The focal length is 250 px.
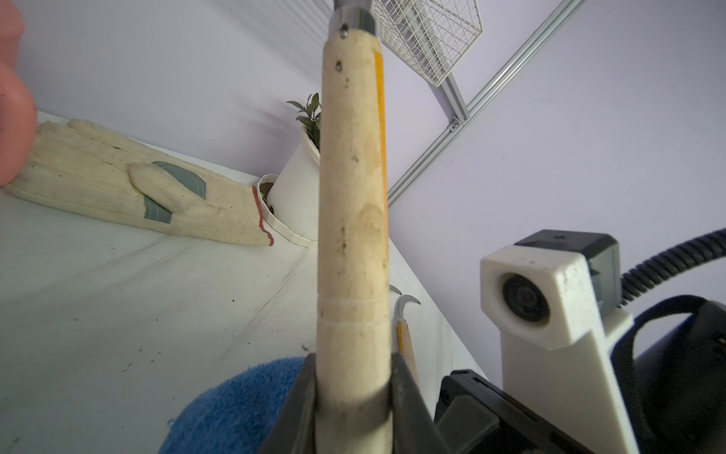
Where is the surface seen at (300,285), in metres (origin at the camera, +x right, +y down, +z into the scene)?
(-0.085, 0.087, 0.383)

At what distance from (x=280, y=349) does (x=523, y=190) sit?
2.329 feet

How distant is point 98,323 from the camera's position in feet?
0.648

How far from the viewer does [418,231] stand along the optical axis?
0.842 meters

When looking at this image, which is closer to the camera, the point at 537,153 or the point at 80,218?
the point at 80,218

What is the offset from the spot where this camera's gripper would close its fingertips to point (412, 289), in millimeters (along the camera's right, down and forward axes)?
(143, 112, 572)

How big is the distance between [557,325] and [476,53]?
29.13 inches

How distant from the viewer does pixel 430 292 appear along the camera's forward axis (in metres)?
0.795

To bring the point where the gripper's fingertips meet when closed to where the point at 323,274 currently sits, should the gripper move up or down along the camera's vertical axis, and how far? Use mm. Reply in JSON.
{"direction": "up", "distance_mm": 36}

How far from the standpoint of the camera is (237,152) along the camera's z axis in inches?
18.47

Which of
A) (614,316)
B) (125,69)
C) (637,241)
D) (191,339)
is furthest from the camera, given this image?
(637,241)

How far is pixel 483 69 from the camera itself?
69.6 cm

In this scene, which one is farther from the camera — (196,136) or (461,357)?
(461,357)

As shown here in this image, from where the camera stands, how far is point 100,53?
0.965ft

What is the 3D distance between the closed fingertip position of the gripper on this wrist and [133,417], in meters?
0.193

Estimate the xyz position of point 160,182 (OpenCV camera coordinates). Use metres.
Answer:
(-0.229, -0.045, 0.296)

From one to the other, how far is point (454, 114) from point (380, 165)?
2.565ft

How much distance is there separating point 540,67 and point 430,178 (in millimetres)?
396

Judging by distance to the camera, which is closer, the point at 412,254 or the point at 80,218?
the point at 80,218

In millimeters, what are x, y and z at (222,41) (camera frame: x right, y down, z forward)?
(-183, -231, 347)

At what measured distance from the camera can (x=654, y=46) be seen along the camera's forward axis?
0.581 metres

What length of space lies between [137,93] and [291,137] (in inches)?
9.25

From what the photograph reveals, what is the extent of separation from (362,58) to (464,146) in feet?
2.628

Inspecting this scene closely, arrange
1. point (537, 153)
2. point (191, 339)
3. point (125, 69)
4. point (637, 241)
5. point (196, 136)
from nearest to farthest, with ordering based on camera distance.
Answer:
point (191, 339) < point (125, 69) < point (196, 136) < point (637, 241) < point (537, 153)

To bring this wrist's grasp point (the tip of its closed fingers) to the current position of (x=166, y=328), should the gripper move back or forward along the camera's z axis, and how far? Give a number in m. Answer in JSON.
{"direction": "forward", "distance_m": 0.131}

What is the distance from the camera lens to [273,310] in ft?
1.049

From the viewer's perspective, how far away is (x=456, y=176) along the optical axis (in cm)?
79.1
